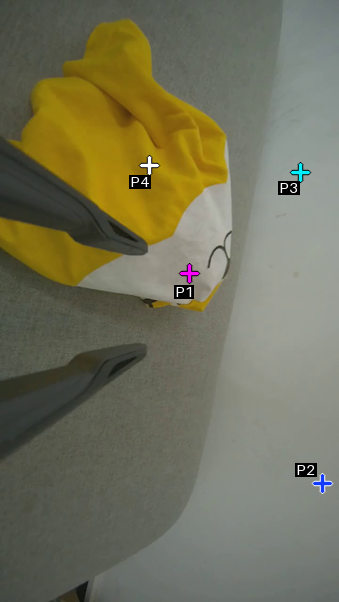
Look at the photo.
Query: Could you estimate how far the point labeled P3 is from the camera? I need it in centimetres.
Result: 45.4
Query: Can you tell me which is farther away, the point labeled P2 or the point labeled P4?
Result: point labeled P2
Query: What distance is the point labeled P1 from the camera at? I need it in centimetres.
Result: 16.4
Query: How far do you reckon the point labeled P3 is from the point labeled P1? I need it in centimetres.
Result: 44.2
